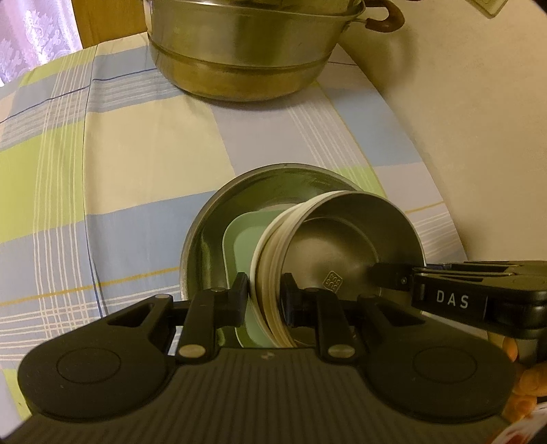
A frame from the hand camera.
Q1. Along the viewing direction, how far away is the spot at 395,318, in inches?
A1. 3.0

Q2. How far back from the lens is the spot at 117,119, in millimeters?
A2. 254

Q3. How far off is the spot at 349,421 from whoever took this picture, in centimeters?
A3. 3.6

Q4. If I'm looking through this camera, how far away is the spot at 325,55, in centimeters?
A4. 26.2

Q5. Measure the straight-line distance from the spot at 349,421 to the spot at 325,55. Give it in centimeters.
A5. 33.4

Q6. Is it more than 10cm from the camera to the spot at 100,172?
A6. yes

